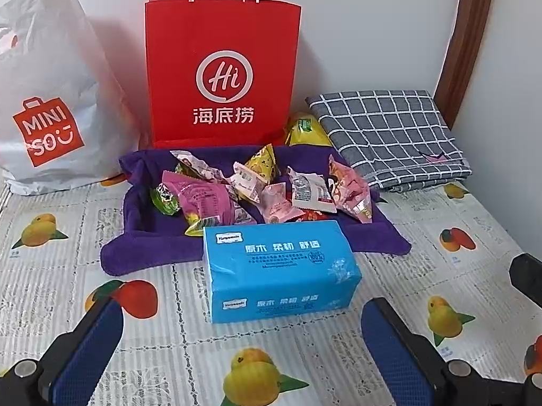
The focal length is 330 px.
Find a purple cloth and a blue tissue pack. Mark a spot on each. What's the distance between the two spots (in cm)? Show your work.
Purple cloth: at (151, 239), depth: about 35.7 cm
Blue tissue pack: at (263, 270), depth: about 30.7 cm
Difference across the image: about 12.4 cm
Depth difference = 35.7 - 30.7 = 5.0 cm
Total distance = sqrt(difference across the image^2 + depth difference^2) = sqrt(12.4^2 + 5.0^2) = 13.4 cm
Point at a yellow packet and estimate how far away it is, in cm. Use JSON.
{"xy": [305, 129], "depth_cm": 57.5}
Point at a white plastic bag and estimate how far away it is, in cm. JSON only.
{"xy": [40, 91], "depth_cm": 35.1}
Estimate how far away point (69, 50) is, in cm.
33.3
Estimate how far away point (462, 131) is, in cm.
67.7
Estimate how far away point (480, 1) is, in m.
0.482
